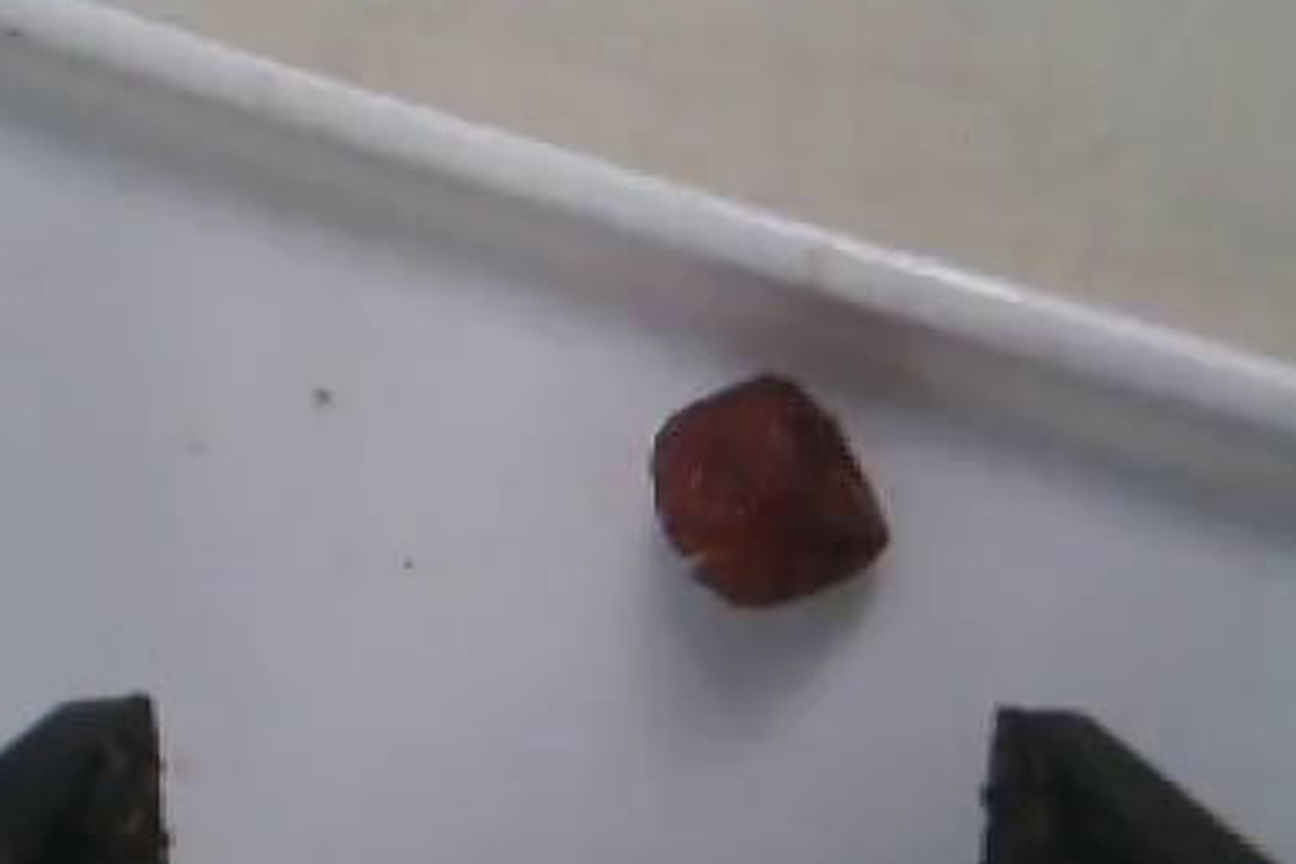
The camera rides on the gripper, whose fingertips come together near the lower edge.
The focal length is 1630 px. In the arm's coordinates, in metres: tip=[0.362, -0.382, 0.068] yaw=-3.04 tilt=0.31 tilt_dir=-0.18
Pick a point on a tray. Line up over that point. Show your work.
Tray: at (260, 380)
Going straight down, the gripper lands at: (749, 545)
Gap right in the picture ≈ -0.070 m
Gap up in the picture ≈ 0.006 m
Picture right, in the arm's axes = (cos(yaw), sin(yaw)) = (cos(-3.04), sin(-3.04)) = (-0.995, -0.101)
Picture up, in the arm's axes = (-sin(yaw), cos(yaw)) = (0.101, -0.995)
Move = gap right × picture right + gap up × picture up = -0.070 × (-0.995, -0.101) + 0.006 × (0.101, -0.995) = (0.070, 0.001) m
New position = tip + move = (0.362, -0.382) + (0.070, 0.001) = (0.432, -0.381) m
Distance to move = √(0.070² + 0.001²) = 0.070 m
Lined up before moving (within 0.02 m)? 0.070 ≥ 0.02, so no
